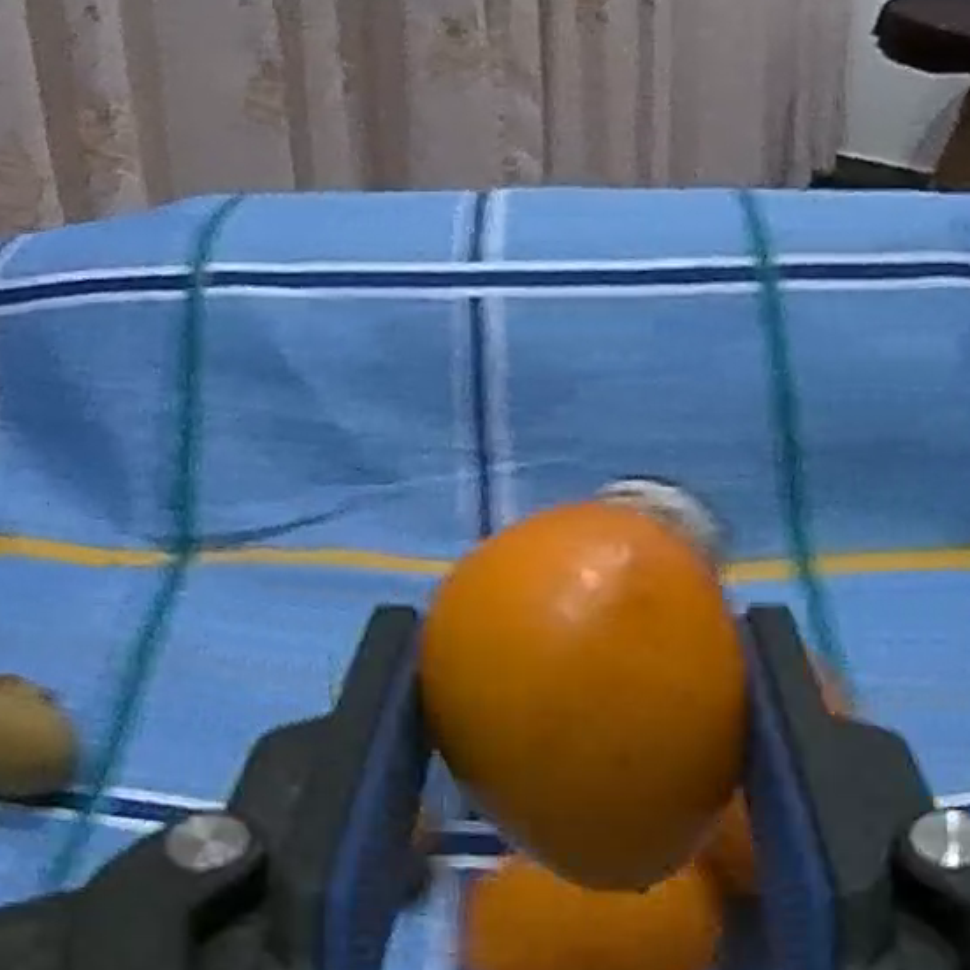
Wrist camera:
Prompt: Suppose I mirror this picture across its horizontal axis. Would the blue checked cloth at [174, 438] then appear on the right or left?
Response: left

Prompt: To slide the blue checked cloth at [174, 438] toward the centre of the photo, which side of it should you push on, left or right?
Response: left

